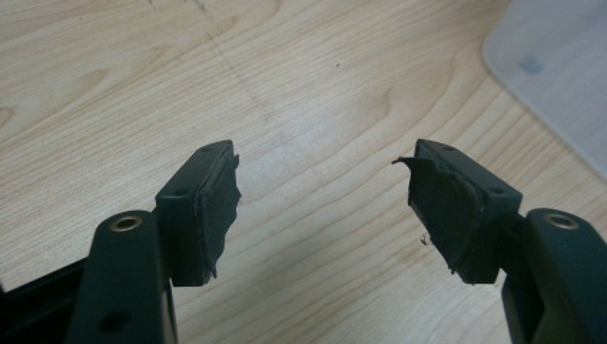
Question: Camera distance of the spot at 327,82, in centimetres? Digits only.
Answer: 18.3

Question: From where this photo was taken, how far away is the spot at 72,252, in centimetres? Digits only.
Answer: 13.9

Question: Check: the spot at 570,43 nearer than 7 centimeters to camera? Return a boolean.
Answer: false

